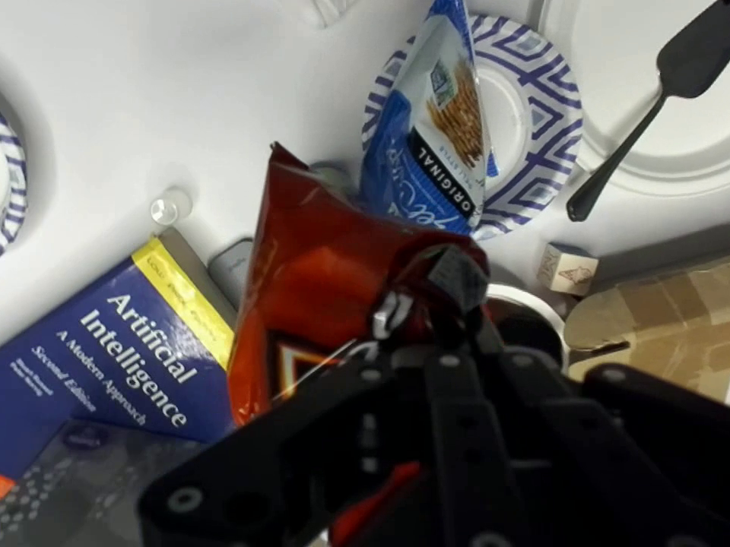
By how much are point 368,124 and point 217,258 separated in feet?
0.507

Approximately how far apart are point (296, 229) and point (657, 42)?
0.360m

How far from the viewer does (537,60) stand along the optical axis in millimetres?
375

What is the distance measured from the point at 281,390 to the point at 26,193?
0.314 metres

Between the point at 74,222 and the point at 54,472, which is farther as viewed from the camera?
the point at 74,222

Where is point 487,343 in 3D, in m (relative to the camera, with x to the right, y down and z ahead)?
(0.030, 0.018, 0.140)

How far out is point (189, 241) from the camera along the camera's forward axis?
43.0 cm

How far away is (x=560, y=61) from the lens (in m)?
0.372

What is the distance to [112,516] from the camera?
0.336m

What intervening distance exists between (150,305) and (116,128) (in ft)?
0.436

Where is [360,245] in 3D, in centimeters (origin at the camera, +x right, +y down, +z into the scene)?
(-0.1, -0.8, 16.0)

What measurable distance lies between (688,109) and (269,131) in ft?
1.021

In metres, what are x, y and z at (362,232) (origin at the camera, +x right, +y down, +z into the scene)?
(-0.001, -0.012, 0.164)

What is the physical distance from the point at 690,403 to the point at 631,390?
0.035 ft

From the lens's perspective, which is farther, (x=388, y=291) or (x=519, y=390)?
(x=388, y=291)

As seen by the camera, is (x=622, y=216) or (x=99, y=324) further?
(x=622, y=216)

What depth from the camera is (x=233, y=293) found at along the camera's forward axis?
1.409ft

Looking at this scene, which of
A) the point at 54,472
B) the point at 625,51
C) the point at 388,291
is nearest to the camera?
the point at 388,291

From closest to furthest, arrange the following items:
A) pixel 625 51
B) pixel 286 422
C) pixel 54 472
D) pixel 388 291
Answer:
pixel 286 422, pixel 388 291, pixel 54 472, pixel 625 51

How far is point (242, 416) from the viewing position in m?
0.174

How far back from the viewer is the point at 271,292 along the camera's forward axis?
0.167m

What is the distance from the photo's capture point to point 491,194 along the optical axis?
0.422m

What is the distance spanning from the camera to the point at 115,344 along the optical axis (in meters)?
0.400
